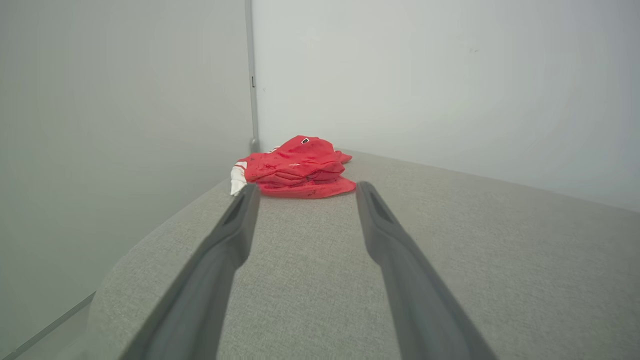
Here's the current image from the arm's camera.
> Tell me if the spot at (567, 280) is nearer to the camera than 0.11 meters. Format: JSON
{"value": false}
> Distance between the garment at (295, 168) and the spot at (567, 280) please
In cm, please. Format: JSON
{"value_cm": 36.0}
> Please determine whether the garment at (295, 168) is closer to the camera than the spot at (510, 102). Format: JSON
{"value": true}
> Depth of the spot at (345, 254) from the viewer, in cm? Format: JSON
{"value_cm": 28.5}
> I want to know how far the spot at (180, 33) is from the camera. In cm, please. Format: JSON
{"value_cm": 56.1}
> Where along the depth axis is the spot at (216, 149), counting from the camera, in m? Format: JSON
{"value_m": 0.753}
